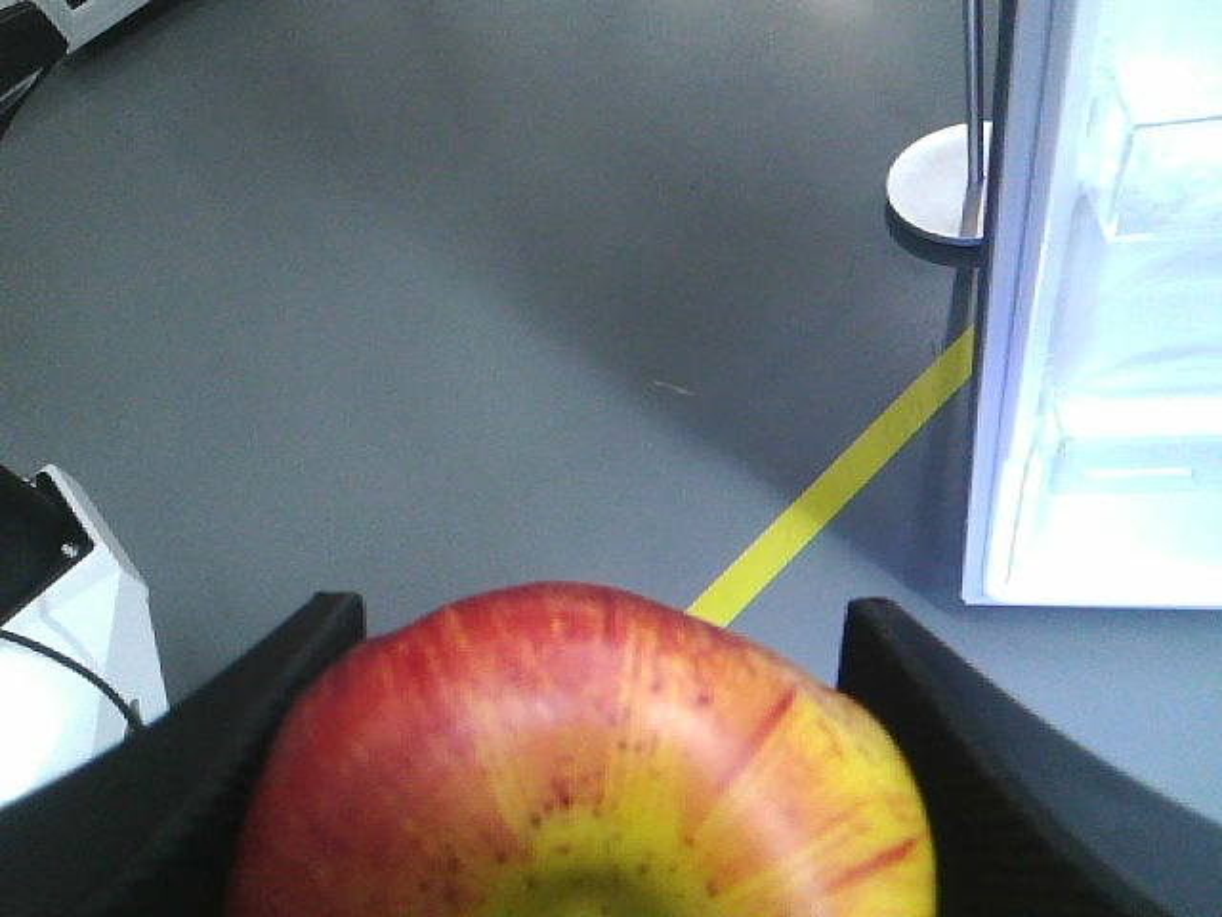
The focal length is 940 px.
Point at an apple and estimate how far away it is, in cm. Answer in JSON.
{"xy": [566, 749], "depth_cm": 8.2}
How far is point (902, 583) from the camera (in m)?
1.16
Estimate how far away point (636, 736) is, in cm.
8.3
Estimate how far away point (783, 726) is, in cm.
8.7
